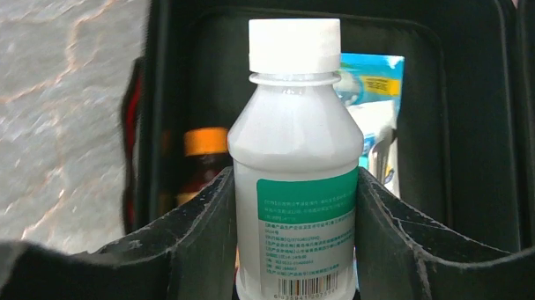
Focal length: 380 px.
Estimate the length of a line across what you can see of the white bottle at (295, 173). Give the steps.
True span ≈ 3.8 cm
Opposite edges: (234, 173), (356, 173)
Span in the image = 356 - 234 = 122 px
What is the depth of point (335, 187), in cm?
11.4
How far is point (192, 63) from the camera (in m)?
0.28
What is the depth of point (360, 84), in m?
0.28
